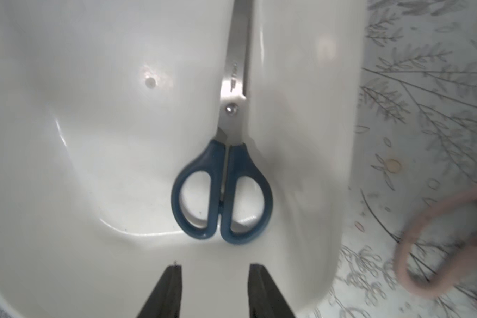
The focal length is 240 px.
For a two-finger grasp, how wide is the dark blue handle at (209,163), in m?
Approx. 0.03 m.
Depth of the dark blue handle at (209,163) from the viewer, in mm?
Approx. 146 mm.
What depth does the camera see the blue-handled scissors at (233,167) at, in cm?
Approx. 15 cm.
